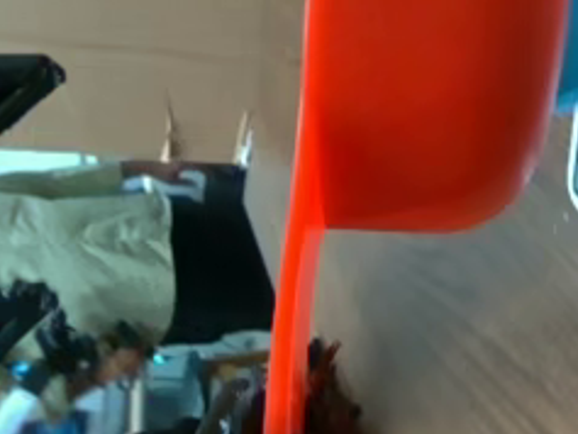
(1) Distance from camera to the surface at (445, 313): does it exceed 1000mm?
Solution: no
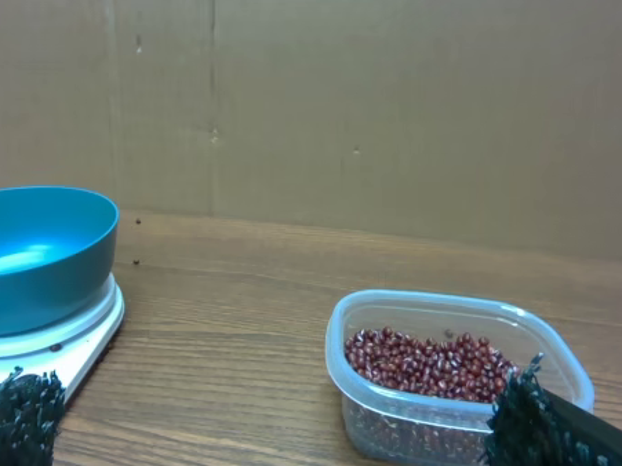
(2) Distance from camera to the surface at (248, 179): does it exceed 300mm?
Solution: yes
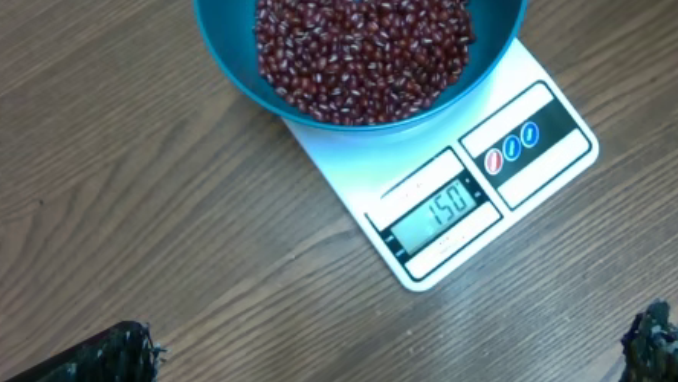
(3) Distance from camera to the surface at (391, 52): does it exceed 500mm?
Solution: no
